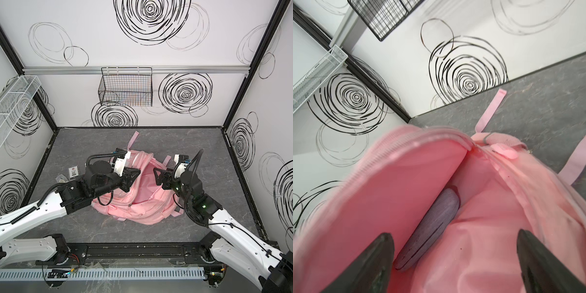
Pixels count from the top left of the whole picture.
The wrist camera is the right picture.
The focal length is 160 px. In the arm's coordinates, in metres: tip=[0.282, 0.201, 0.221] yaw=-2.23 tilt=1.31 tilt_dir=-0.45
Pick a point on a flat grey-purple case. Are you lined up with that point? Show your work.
Flat grey-purple case: pixel (430, 228)
Going straight down, the gripper lands at: (550, 282)
Error right in the picture: about -0.129 m
Error up in the picture: about 0.063 m
Picture right, in the arm's axes = (cos(yaw), sin(yaw)) = (cos(-2.23), sin(-2.23)) = (-0.612, -0.790)
Picture up, in the arm's axes = (-sin(yaw), cos(yaw)) = (0.790, -0.612)
Move = error right * picture right + error up * picture up = -0.129 * (-0.612, -0.790) + 0.063 * (0.790, -0.612) = (0.129, 0.063) m
Target = tip + move = (0.282, 0.201) + (0.129, 0.063) = (0.411, 0.264) m
Distance to move = sqrt(0.129^2 + 0.063^2) = 0.144 m
Lined up (within 0.02 m)? 0.144 >= 0.02, so no
